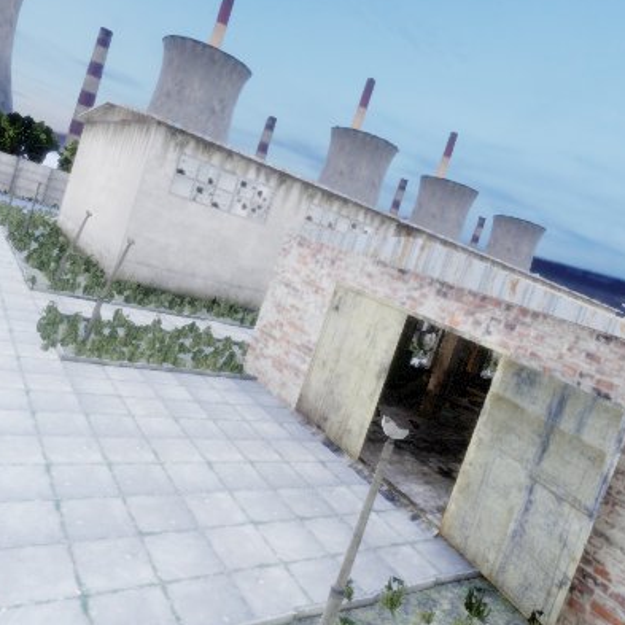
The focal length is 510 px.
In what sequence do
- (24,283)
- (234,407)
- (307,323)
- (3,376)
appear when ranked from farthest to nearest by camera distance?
(24,283) → (307,323) → (234,407) → (3,376)

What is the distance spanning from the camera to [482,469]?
10.0 m

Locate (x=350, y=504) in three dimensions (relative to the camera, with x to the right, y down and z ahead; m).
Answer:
(0.80, 3.95, 10.80)

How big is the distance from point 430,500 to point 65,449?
7.88 meters

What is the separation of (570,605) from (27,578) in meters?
8.14

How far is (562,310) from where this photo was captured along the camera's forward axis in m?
9.18

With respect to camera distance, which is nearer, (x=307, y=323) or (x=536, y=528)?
(x=536, y=528)

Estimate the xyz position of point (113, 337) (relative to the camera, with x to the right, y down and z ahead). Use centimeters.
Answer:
(-600, 73, 1552)

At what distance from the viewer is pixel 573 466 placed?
849 cm

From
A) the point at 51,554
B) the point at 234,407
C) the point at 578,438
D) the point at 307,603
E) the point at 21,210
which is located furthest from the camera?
the point at 21,210

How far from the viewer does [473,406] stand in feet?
76.7

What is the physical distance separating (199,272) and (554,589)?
21371 mm

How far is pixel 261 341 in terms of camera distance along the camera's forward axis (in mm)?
17086

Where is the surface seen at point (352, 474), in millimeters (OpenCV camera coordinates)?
(948, 3786, 12260)

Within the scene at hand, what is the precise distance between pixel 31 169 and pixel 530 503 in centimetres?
5350

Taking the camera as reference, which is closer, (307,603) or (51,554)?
(51,554)

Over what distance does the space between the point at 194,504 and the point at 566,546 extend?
6.12m

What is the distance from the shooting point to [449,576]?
9162 millimetres

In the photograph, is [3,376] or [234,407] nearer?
[3,376]

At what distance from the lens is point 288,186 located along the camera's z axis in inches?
1090

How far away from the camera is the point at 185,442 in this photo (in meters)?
11.1

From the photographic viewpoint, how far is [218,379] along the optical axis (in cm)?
1583

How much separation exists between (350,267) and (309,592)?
8467 mm
